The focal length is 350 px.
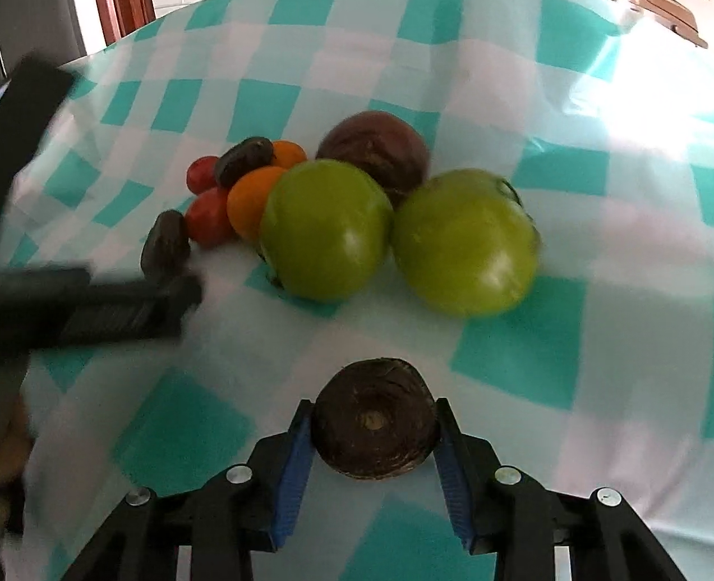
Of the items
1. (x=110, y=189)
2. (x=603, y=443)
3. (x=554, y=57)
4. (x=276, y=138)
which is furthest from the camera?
(x=110, y=189)

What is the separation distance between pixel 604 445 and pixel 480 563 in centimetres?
6.3

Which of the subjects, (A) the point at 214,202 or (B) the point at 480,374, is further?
(A) the point at 214,202

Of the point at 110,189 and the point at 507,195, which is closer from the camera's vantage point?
the point at 507,195

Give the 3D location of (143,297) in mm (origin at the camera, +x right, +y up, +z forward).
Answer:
(-76, -1, 107)

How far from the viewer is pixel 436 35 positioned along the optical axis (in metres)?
0.18

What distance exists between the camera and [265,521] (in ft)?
0.19

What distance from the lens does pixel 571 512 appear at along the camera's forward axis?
5.7 centimetres

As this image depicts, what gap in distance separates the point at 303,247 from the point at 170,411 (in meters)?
0.09

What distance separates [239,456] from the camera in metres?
0.11

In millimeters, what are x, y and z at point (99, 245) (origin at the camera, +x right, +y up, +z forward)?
(-206, 42, 219)

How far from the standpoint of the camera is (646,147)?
140 millimetres

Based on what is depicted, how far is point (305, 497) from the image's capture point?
10.1 cm

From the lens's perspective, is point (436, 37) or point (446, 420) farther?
point (436, 37)

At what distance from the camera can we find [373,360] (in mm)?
107

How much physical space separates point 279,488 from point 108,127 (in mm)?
410

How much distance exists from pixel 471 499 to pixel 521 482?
12mm

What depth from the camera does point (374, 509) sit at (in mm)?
96

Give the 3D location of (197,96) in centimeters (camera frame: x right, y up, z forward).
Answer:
(-13.9, 17.1, 24.3)

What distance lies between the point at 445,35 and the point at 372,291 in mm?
176

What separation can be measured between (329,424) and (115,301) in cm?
8.6

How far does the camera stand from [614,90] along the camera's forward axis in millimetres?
141

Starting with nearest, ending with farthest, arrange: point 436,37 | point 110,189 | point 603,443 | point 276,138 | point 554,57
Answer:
point 603,443 < point 554,57 < point 436,37 < point 276,138 < point 110,189
